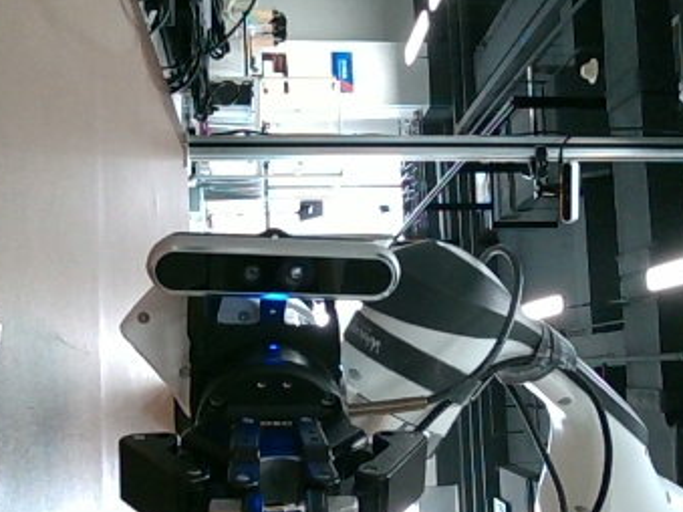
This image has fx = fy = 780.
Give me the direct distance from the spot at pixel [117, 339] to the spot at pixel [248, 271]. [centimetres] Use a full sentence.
The spot at pixel [248, 271] lies at a distance from the spot at pixel [117, 339] of about 53.0 cm.
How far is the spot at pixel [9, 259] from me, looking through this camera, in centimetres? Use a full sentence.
Looking through the camera, the spot at pixel [9, 259] is about 46.7 cm away.
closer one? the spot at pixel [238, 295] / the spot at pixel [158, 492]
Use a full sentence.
Looking at the spot at pixel [238, 295] and the spot at pixel [158, 492], what sits nearer the lens is the spot at pixel [158, 492].
